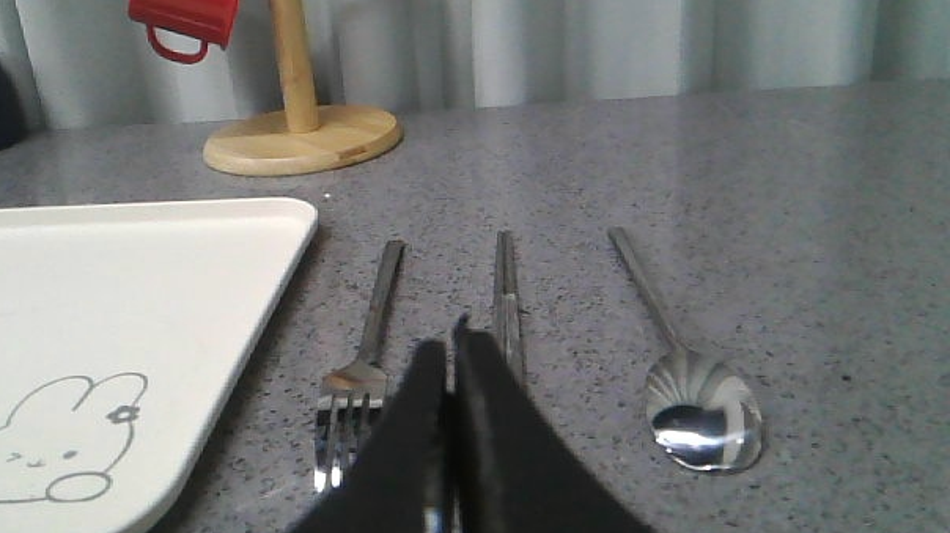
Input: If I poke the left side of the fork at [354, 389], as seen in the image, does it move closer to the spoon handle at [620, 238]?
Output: yes
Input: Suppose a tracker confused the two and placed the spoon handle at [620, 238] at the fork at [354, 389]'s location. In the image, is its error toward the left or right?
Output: left
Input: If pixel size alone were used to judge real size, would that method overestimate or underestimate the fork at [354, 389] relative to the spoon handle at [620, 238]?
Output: overestimate
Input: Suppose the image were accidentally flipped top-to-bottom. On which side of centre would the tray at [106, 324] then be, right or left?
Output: left
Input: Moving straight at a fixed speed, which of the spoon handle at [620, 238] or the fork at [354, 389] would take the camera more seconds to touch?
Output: the spoon handle
